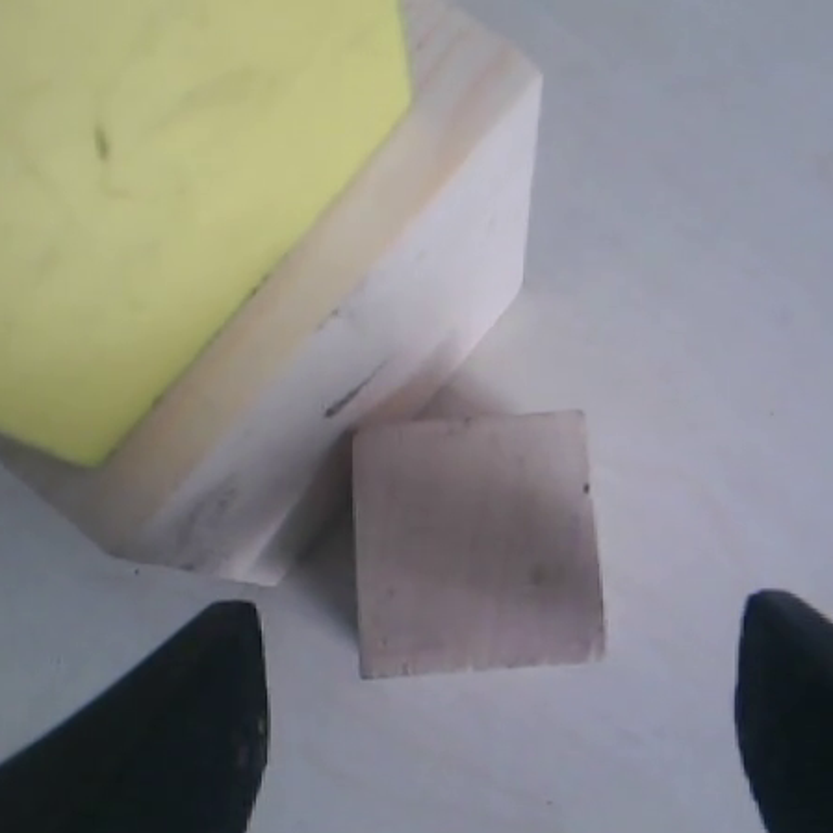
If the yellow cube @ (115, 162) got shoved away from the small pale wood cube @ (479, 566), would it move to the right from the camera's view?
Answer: no
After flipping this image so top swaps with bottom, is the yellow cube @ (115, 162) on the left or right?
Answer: left
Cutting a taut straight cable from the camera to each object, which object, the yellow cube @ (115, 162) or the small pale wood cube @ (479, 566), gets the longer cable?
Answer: the small pale wood cube
